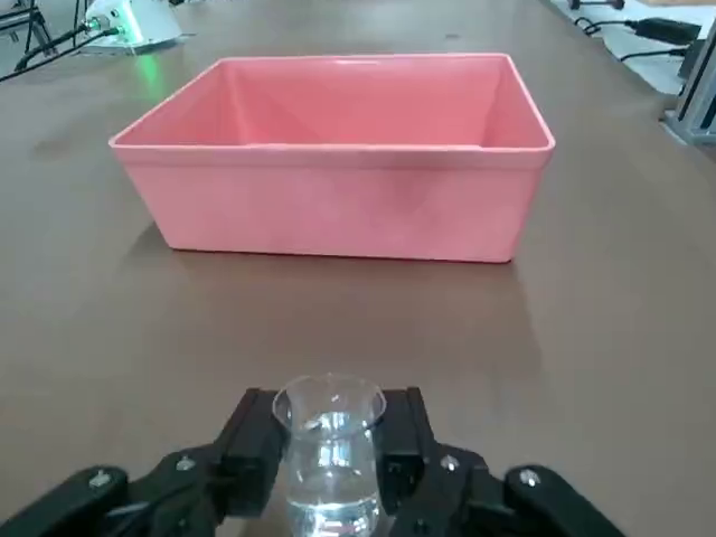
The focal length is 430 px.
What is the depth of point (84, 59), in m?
0.931
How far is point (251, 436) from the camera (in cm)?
11.6
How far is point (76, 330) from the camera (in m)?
0.314
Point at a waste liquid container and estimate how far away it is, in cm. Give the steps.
Location: (333, 157)
Opposite edges: (119, 158), (548, 158)
Span in pixels = 548 − 119 = 429 px
Real span ≈ 30.4 cm
Depth = focal length × real span ÷ span in pixels = 430 × 30.4 ÷ 429 = 30.5 cm
